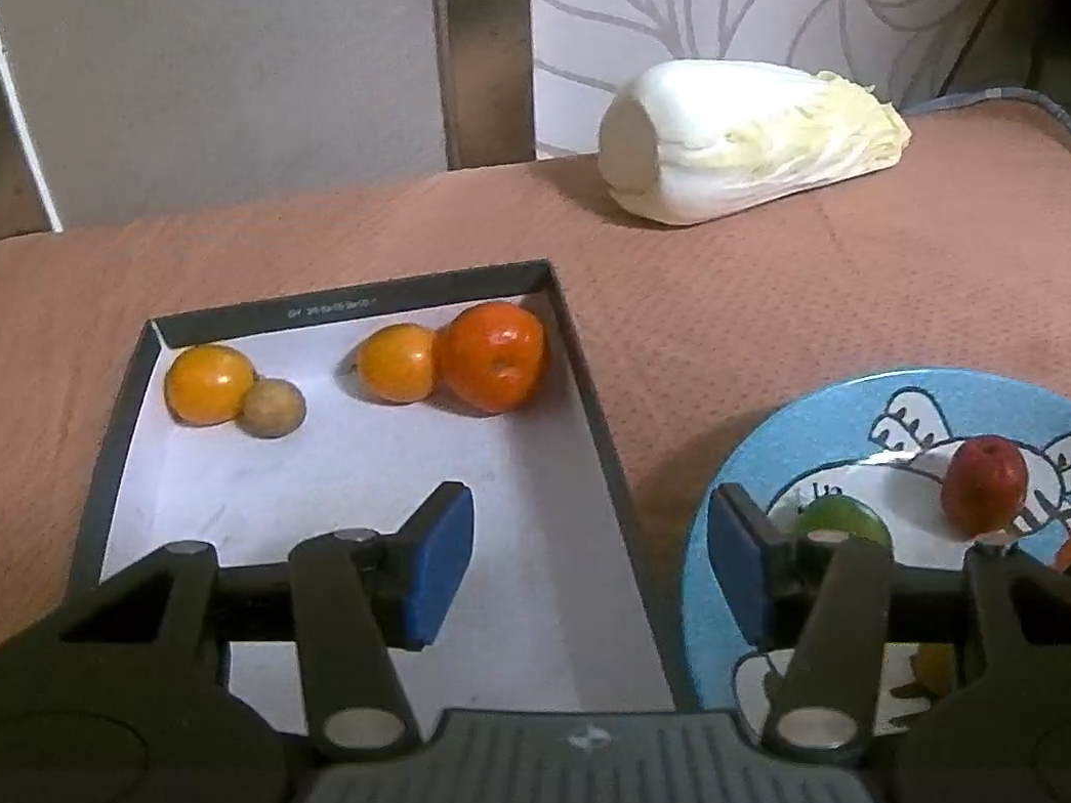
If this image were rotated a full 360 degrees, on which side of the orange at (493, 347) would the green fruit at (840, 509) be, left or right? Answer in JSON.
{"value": "right"}

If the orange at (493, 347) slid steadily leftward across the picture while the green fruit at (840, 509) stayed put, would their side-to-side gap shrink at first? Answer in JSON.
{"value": "no"}

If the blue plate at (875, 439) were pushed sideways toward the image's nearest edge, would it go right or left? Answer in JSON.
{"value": "right"}

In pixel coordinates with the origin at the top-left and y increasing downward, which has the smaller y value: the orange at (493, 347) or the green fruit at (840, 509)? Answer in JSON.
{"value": "the orange"}

